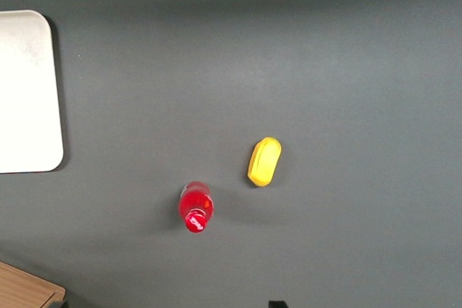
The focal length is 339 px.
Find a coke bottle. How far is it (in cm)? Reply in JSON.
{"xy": [197, 205], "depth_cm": 47.0}
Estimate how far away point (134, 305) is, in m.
0.67
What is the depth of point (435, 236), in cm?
64.0
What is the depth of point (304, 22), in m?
0.57
